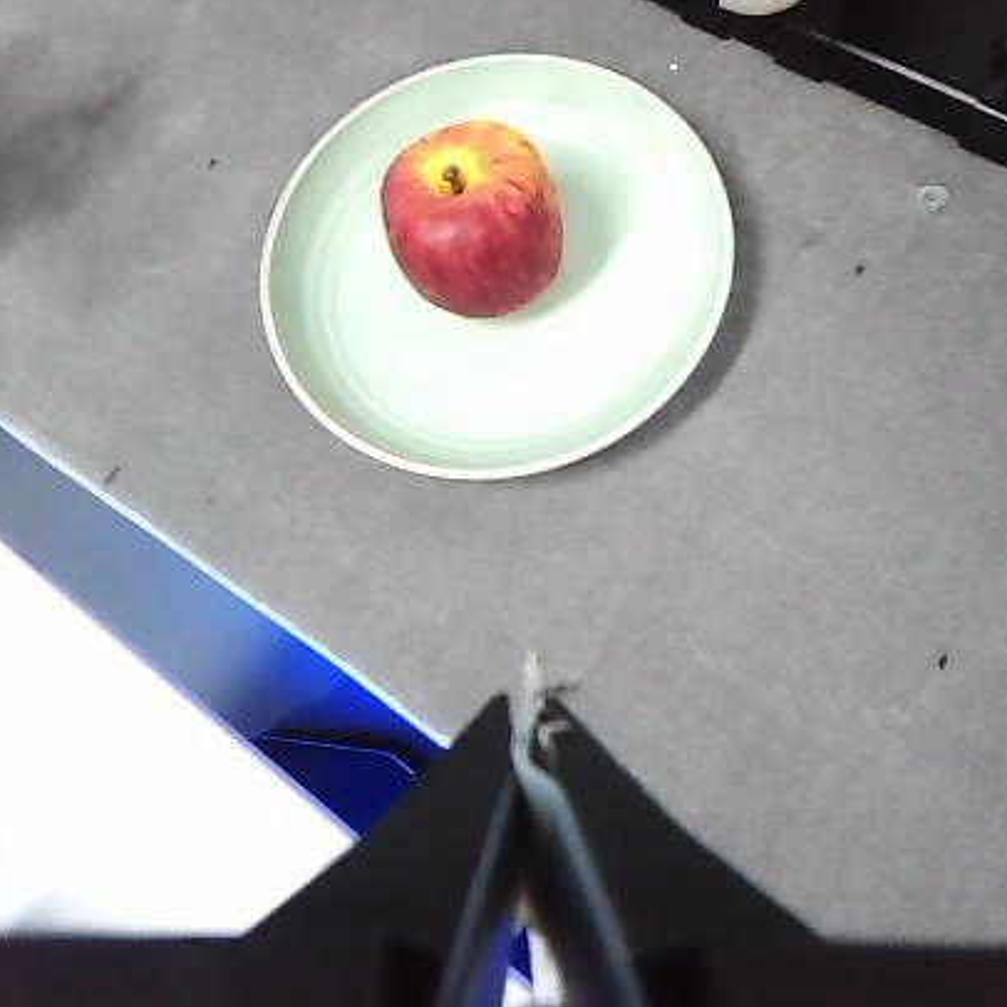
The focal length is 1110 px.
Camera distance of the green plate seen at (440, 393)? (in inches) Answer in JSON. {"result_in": 18.4}
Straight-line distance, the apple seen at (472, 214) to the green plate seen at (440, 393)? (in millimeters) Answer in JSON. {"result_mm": 80}
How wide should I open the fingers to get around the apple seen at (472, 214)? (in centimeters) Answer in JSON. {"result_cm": 6.6}
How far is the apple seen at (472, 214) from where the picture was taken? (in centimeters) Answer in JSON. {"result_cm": 41.9}
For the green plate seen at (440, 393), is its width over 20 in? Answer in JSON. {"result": false}
